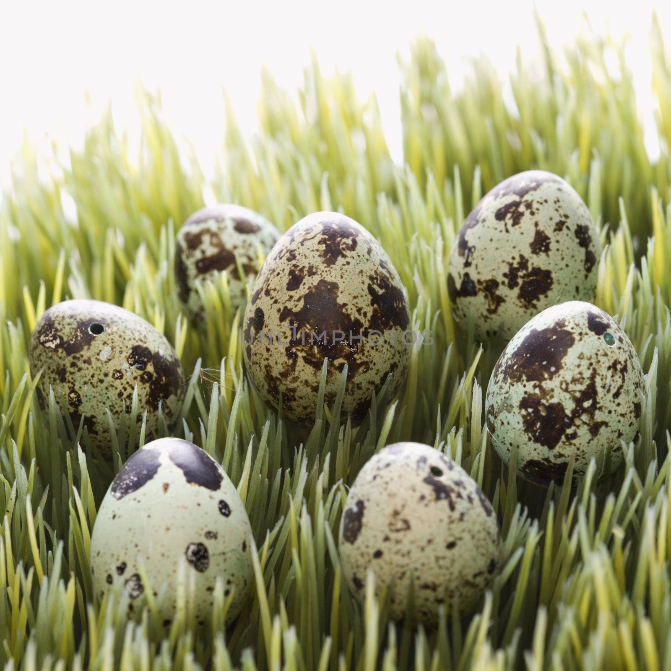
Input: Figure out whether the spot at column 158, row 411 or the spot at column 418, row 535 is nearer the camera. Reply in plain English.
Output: The spot at column 418, row 535 is in front.
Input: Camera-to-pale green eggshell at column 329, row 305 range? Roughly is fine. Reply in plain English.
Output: Its depth is about 0.19 metres.
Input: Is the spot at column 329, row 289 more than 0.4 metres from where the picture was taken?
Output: No.
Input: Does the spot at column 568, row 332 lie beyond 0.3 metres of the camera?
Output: No.
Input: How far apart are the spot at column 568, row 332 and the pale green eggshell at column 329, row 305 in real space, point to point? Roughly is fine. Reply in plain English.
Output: Estimated: 0.04 metres.
